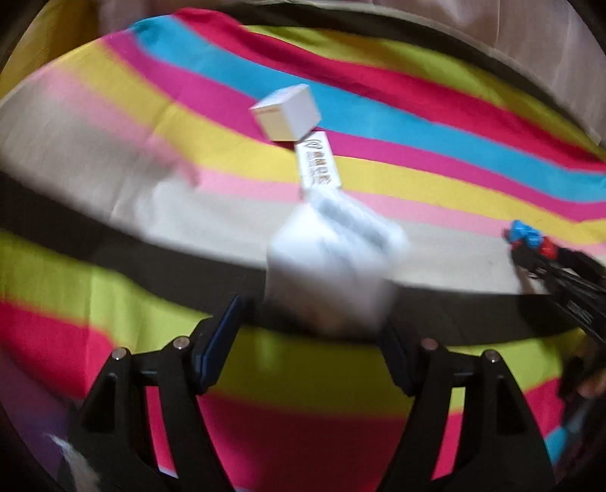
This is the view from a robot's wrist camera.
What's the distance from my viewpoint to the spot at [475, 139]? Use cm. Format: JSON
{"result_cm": 21.7}

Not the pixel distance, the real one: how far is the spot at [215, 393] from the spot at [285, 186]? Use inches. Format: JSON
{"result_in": 5.8}

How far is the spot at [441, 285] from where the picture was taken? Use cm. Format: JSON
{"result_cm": 13.3}

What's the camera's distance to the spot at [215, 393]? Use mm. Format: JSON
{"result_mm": 103}

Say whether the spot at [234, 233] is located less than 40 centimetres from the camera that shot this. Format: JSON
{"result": true}

